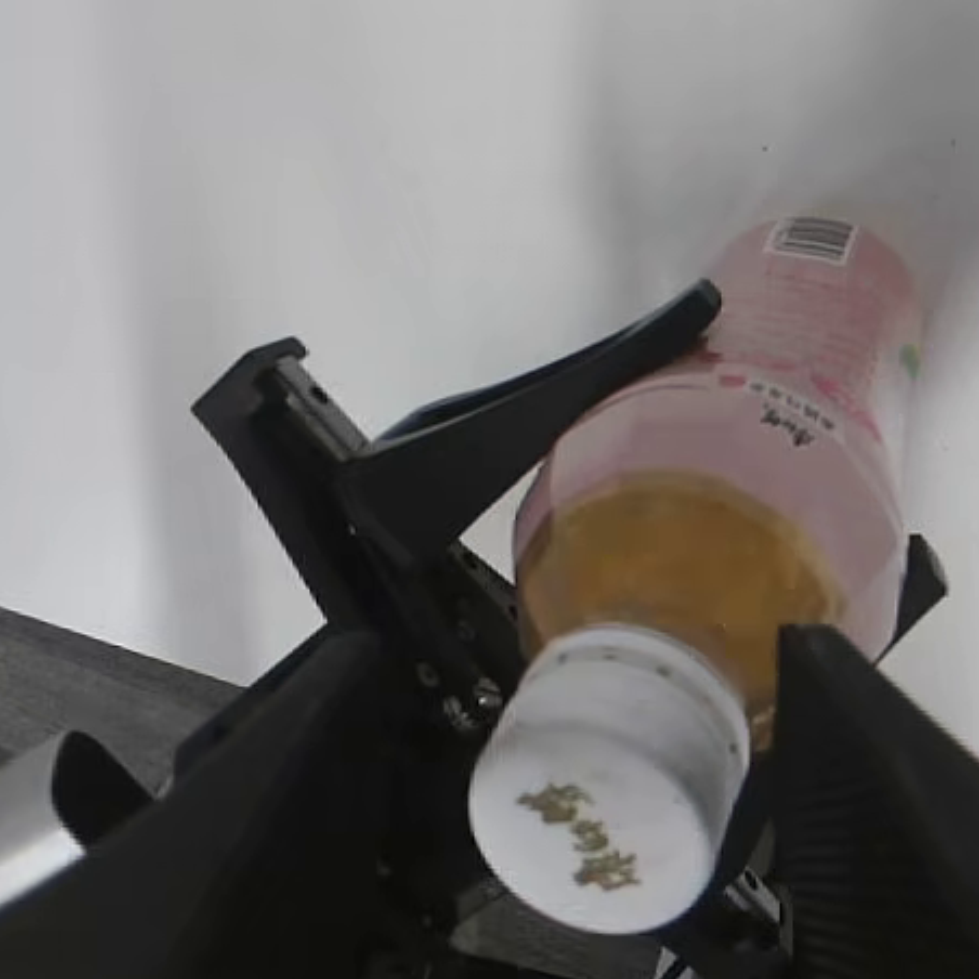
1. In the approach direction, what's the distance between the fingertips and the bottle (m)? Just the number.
0.036
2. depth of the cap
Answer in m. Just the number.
0.115
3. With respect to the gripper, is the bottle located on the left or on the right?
right
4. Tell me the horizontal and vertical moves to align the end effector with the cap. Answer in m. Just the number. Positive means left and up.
(-0.003, -0.002)
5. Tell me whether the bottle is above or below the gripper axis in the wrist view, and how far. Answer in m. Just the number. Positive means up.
0.007
